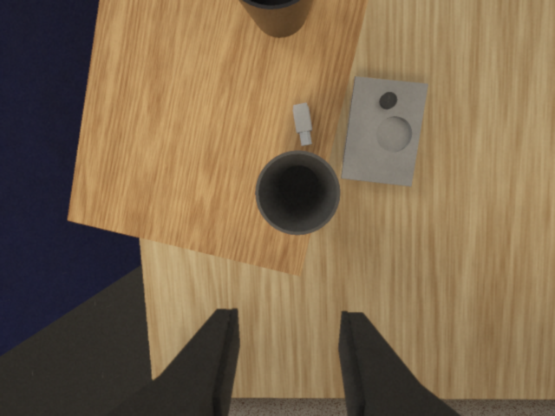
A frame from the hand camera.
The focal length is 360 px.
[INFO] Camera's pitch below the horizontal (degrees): 82
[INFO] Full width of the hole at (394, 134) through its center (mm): 39
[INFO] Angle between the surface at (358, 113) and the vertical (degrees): 90
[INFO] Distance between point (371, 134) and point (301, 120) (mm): 79
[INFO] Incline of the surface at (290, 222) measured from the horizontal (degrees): 84
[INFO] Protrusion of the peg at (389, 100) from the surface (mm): 9
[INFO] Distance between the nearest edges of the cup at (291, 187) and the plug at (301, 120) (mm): 18
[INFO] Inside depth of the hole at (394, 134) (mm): 12
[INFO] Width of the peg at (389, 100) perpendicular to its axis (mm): 17
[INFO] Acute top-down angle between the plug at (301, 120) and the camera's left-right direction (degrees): 80
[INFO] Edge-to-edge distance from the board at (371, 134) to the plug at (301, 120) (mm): 37
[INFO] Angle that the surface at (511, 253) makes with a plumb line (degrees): 90
